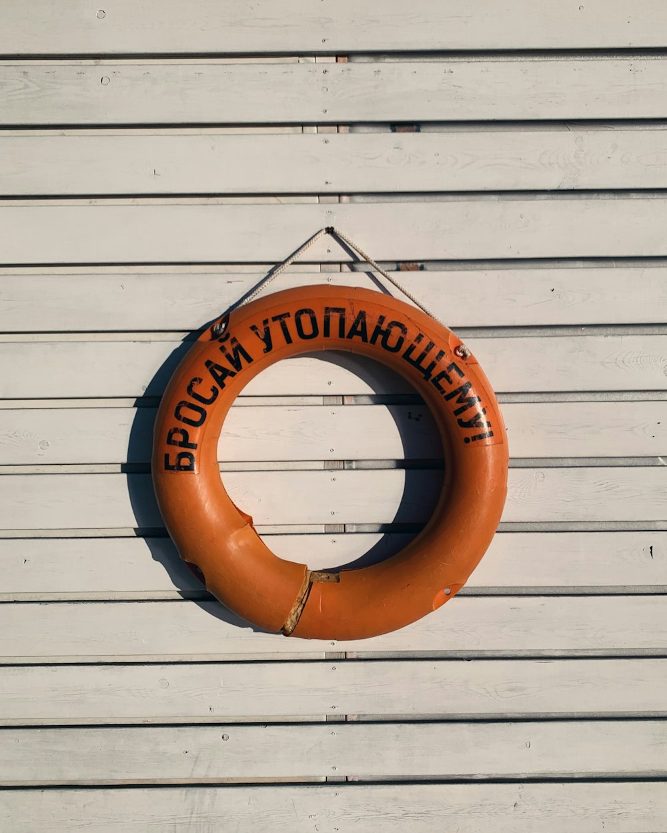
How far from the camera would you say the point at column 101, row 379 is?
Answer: 1.47 m
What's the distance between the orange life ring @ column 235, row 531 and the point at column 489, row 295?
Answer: 0.73 m
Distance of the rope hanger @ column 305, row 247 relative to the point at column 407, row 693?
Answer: 0.98 m
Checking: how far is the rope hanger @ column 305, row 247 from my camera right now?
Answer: 1.42 m
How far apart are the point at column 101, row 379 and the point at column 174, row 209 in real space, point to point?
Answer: 0.39 m
